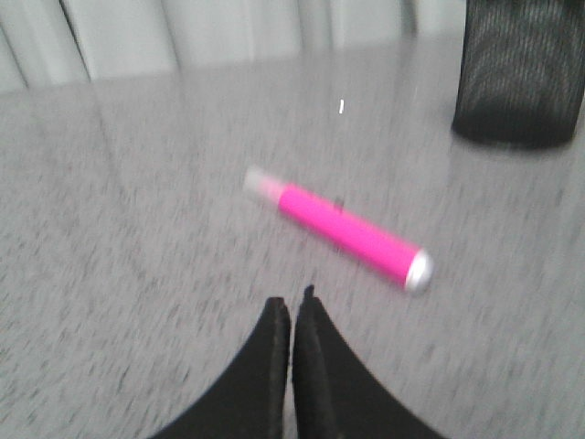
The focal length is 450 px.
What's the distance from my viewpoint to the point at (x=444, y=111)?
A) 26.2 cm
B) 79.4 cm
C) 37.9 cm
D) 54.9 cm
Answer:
C
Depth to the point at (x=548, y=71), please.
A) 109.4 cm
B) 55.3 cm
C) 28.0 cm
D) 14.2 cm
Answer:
C
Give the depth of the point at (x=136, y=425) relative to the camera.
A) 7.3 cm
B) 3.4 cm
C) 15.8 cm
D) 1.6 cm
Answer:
C
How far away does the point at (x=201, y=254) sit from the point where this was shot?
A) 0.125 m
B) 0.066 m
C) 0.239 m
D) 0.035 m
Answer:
C
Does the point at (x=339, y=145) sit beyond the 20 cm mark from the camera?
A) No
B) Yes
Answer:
B
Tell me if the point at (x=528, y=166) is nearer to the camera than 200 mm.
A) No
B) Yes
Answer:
A
